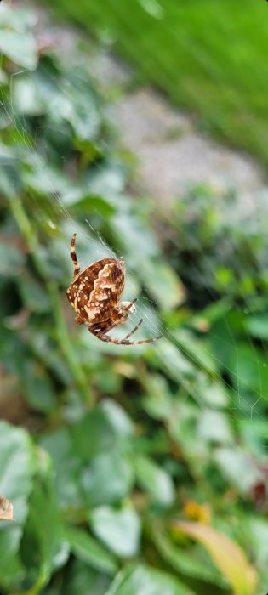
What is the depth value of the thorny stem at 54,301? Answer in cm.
about 38.4 cm

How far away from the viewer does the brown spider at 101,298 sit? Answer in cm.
about 19.7 cm

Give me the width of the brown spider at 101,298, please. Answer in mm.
about 11 mm

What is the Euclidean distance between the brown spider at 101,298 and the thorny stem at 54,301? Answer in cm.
about 18.9 cm

